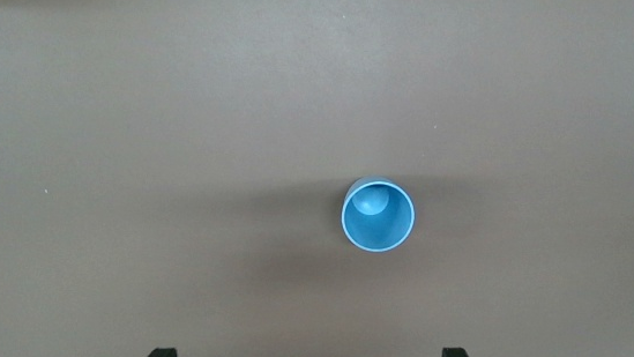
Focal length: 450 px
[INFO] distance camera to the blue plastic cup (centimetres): 56.8
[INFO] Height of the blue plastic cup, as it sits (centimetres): 5.2
